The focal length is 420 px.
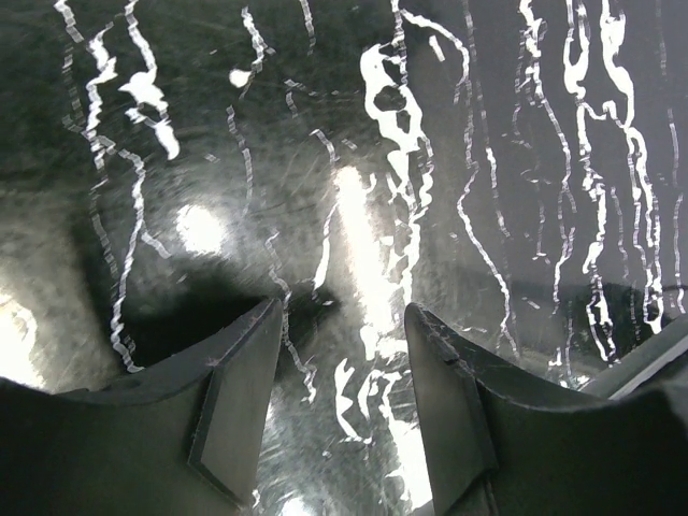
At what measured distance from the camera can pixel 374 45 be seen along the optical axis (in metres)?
0.167

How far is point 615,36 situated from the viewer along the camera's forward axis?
9.63 inches

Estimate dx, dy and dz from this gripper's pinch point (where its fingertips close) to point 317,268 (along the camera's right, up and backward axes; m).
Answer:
(-0.009, 0.017, -0.012)

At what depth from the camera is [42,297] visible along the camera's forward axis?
119 millimetres

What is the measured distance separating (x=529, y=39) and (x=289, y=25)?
13.1 cm

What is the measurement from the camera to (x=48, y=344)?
0.396 feet

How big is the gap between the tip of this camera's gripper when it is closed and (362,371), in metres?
0.037

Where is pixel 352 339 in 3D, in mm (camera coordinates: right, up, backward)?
(3, -31, -171)

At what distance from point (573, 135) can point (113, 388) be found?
0.249 m

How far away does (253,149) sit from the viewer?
0.146 m

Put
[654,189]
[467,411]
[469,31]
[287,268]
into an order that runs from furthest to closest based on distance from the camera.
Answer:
[654,189] → [469,31] → [287,268] → [467,411]

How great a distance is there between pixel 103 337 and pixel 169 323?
0.019 m

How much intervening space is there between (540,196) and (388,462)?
0.505 ft

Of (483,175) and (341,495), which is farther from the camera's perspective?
(483,175)

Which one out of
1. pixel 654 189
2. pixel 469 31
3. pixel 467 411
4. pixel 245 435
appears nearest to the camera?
pixel 467 411

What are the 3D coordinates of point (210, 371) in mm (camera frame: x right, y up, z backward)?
(-27, -22, -84)

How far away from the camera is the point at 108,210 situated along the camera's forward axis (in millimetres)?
126

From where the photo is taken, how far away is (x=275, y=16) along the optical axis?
147mm

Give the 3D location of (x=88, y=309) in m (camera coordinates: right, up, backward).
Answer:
(-0.077, -0.014, -0.125)

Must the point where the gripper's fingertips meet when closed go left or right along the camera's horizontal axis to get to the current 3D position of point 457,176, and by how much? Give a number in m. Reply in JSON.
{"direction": "right", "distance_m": 0.053}

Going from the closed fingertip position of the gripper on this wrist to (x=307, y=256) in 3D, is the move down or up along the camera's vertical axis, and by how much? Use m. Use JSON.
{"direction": "up", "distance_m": 0.021}

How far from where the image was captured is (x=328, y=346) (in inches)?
6.52

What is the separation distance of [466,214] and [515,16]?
10.2 cm

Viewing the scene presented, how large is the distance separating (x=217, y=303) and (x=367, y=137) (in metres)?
0.086

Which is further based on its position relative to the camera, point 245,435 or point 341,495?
point 341,495

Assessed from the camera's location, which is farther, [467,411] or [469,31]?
[469,31]

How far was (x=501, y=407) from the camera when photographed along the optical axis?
0.064 m
